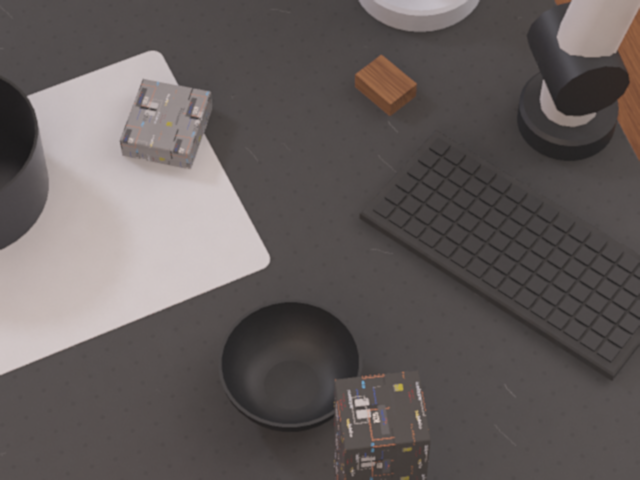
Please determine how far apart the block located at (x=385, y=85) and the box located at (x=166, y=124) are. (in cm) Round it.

23 cm

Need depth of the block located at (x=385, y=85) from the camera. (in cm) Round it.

185 cm

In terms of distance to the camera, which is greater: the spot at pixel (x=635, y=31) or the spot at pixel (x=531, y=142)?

The spot at pixel (x=635, y=31)

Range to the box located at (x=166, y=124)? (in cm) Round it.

181 cm

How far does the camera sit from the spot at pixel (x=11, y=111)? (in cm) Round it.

180 cm

